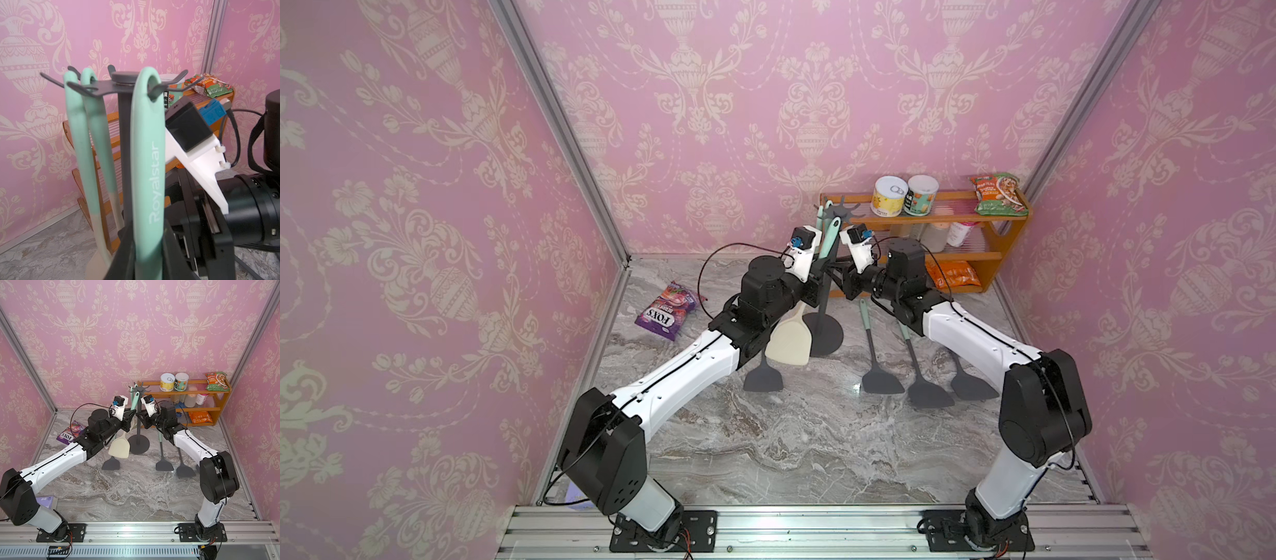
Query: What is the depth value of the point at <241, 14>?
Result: approximately 500 mm
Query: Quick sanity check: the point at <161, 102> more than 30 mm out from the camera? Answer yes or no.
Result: yes
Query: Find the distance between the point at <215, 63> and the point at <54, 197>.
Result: approximately 726 mm
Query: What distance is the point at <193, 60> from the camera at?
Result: approximately 587 mm
